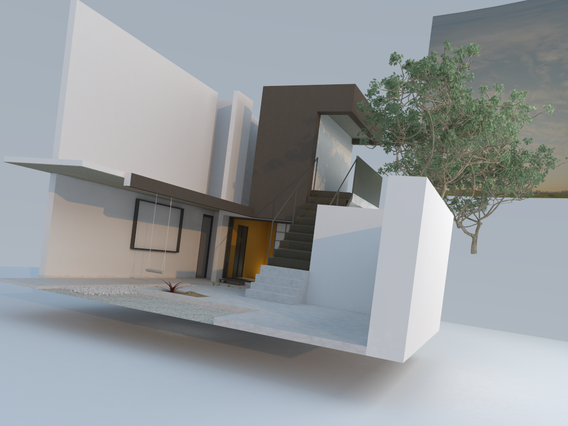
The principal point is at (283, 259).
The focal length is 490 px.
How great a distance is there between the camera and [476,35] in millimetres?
23156

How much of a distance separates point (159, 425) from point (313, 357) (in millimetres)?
4487

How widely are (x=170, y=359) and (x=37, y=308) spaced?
4.67 metres

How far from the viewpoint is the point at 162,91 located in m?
12.9

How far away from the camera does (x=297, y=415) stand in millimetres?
5637

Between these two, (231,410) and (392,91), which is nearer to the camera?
(231,410)

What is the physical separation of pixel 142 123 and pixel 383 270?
27.8 ft

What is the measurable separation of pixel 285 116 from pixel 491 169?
7.77 metres

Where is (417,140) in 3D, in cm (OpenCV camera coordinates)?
(336, -299, 1234)

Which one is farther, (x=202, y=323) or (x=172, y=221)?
(x=172, y=221)

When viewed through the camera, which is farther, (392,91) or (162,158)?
(162,158)

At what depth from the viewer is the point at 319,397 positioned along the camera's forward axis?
6458mm

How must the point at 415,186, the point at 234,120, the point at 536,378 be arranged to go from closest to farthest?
the point at 415,186, the point at 536,378, the point at 234,120

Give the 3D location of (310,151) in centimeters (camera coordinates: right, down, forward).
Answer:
(72, -296, 1341)

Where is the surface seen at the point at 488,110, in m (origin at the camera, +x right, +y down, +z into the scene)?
(4.64, -3.38, 11.11)

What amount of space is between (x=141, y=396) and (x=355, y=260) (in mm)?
6106

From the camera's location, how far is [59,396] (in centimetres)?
527

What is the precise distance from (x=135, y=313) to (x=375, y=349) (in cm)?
692

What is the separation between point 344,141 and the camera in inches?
624

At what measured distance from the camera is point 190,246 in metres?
14.8

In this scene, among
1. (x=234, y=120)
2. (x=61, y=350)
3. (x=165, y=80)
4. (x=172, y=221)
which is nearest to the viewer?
(x=61, y=350)

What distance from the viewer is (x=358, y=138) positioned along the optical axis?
16467 mm

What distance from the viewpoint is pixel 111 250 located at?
466 inches
